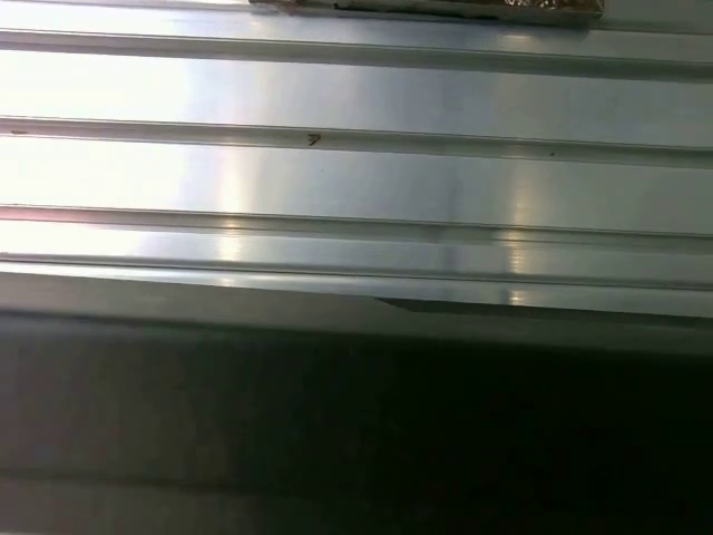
**Question:** What is the distance between the camera and the spot at pixel 680,120, in millimetres? Tell me briefly.
**Answer:** Depth: 208 mm.

**Question:** What is the distance between the camera and the spot at pixel 196,186, in millimetres? Tell me briefly.
**Answer:** Depth: 209 mm.

**Question:** What is the distance between the camera and the spot at pixel 562,169, in millimetres? Tell me briefly.
**Answer:** Depth: 211 mm.

**Question:** What is the distance between the camera and the spot at pixel 50,130, in millimetres? Tell me briefly.
**Answer:** Depth: 204 mm.

**Question:** What is the distance between the camera and the spot at pixel 666,143, in millimetres? Tell me briefly.
**Answer:** Depth: 208 mm.

**Question:** What is the distance between the camera and the spot at pixel 460,227, in millimetres? Tell me briefly.
**Answer:** Depth: 213 mm.

**Question:** Find out if the spot at pixel 589,196 is farther than 300 mm from the camera
**Answer:** No

**Question:** The spot at pixel 666,143 and the spot at pixel 196,186: distance, in millimetres? Tell me briefly.
**Answer:** Around 225 mm, point to point.

